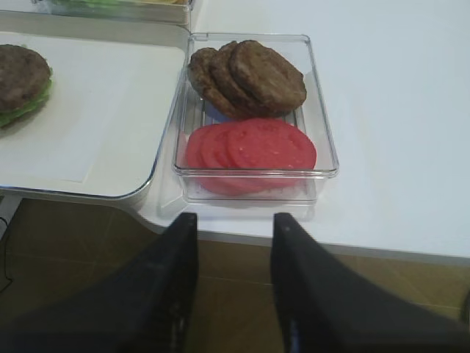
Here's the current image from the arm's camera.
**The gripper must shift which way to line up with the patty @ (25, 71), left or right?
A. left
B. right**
A

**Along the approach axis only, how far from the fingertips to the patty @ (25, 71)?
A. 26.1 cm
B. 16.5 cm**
A

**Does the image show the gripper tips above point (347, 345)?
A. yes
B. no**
A

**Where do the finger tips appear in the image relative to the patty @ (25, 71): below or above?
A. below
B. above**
A

